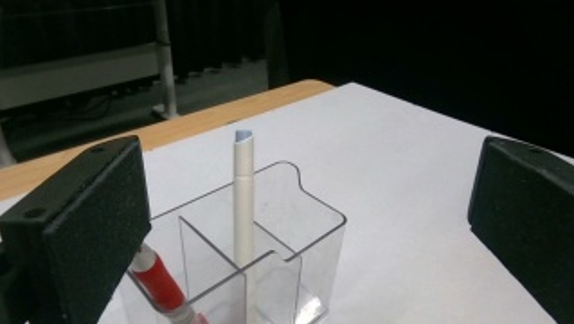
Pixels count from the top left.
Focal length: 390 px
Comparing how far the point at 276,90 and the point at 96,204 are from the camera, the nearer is the point at 96,204.
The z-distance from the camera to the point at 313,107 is 0.62 m.
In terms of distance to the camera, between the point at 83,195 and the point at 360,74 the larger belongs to the point at 360,74.
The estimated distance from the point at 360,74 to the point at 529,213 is 1.13 m.
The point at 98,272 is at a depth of 0.08 m.
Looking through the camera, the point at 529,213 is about 0.08 m away.
